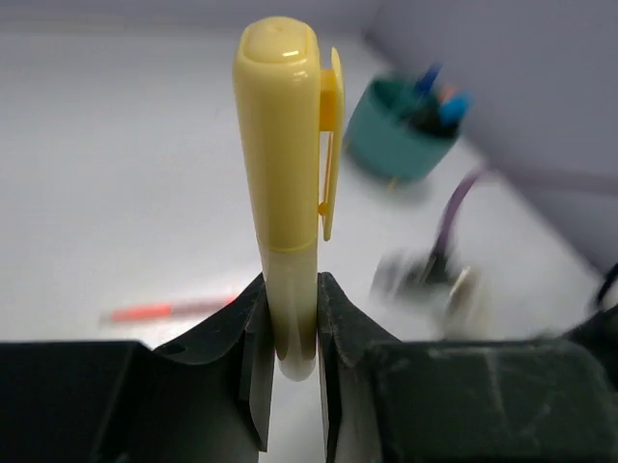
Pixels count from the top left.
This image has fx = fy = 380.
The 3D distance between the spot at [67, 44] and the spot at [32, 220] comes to 29.5 centimetres.
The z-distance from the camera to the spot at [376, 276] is 44.7 centimetres.
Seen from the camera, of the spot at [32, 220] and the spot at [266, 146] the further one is the spot at [32, 220].
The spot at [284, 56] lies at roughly 6.1 centimetres from the camera.
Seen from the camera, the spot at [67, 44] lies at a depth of 49.1 centimetres.
